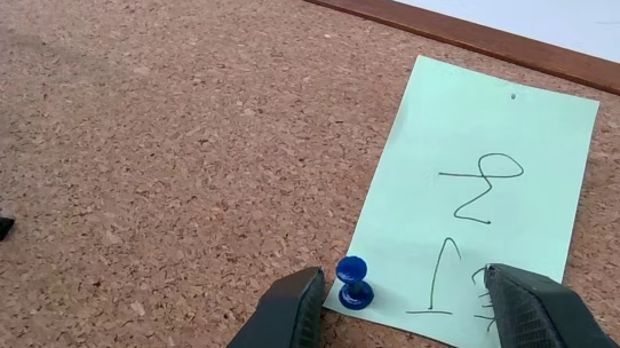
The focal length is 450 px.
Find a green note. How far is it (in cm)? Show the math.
Location: (476, 186)
Edges: (374, 177), (570, 239)
Size in pixels = sqrt((570 - 374)^2 + (239 - 177)^2) = 206 px
Physical size ≈ 5.4 cm
Distance from the camera = focal length * physical size / size in pixels = 450 * 5.4 / 206 = 11.8 cm
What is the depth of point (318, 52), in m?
0.17
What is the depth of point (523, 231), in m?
0.12
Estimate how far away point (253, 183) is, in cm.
12.7
